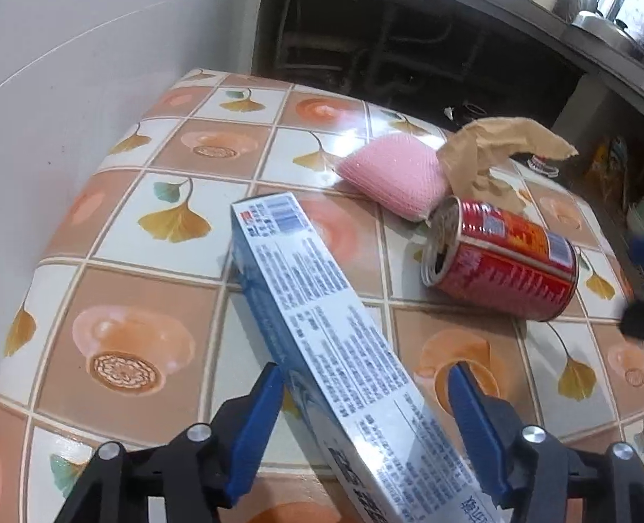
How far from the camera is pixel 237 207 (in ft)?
0.521

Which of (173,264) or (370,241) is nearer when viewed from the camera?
(173,264)

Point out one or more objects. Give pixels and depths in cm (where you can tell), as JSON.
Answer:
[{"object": "red can", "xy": [504, 267], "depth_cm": 15.6}, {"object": "white wall", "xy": [42, 65]}, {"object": "pink sponge", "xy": [393, 180], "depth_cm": 22.8}, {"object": "tiled table", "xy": [159, 262], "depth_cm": 18.0}]

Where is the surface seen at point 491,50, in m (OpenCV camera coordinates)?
(0.589, -0.810, 0.909)

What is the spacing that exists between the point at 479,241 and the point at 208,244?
158mm

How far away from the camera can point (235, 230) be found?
0.161m

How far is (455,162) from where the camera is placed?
0.719 feet

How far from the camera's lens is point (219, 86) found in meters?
0.362

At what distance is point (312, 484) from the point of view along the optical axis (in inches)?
4.76

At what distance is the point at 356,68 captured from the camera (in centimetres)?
112.2

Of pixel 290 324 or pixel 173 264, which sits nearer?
pixel 290 324

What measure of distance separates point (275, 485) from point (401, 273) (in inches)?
5.80

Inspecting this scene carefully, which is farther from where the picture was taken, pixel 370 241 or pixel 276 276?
pixel 370 241

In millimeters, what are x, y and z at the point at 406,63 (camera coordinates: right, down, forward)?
(289, -757, 1040)

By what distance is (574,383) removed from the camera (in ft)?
0.554

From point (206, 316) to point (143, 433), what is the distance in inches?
2.76

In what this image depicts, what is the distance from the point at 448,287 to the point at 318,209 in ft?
0.360

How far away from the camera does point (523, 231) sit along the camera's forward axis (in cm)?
15.9
